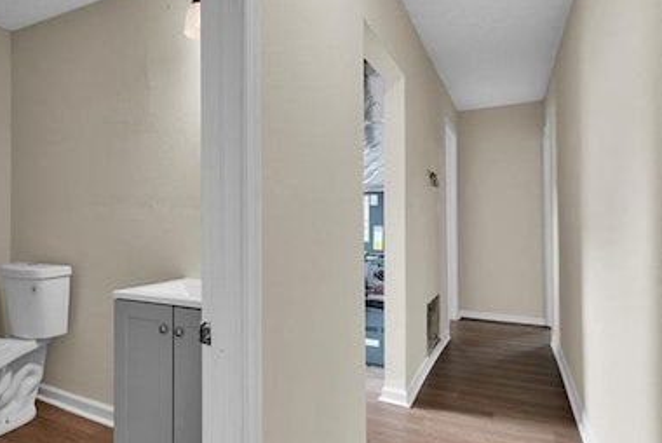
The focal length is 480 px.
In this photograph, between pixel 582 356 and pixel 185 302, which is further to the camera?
pixel 582 356

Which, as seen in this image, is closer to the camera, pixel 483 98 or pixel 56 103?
pixel 56 103

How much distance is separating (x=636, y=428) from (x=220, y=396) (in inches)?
53.6

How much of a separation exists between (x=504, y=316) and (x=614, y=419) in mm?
3887

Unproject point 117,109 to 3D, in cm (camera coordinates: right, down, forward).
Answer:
(-116, -61, 244)

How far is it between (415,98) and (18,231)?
106 inches

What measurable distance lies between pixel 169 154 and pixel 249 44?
1331mm

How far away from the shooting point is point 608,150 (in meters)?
2.06

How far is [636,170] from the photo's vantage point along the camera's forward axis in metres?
1.64

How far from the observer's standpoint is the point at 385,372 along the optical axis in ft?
10.2

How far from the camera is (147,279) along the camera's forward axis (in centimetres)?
237

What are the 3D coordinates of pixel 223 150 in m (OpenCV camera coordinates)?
(-0.26, -0.17, 1.13)

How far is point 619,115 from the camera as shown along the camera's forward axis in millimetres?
1868

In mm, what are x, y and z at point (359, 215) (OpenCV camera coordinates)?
(105, -27, 2075)

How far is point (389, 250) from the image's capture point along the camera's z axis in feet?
10.1

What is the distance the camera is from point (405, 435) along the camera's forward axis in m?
2.65

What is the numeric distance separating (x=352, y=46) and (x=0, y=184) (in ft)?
7.58

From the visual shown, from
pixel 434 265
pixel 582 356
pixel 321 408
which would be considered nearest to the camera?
pixel 321 408

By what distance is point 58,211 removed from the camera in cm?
261

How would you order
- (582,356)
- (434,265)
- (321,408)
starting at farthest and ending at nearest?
1. (434,265)
2. (582,356)
3. (321,408)

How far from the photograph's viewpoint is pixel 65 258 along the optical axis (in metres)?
2.59

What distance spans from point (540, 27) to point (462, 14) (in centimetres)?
62
